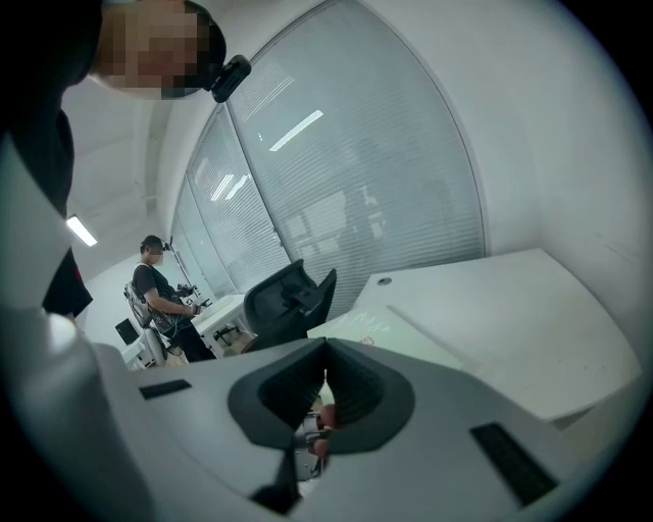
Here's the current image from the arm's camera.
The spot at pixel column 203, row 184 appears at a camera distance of 118 cm.
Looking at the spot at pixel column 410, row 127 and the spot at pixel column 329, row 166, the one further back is the spot at pixel column 329, row 166.
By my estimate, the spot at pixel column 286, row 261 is 105 cm from the camera.
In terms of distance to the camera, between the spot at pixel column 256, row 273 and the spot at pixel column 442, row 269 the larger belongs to the spot at pixel column 256, row 273.
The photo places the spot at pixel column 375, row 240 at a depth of 72 cm.
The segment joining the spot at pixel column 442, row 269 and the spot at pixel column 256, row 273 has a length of 133 cm.
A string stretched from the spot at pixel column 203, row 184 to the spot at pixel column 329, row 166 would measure 137 cm.
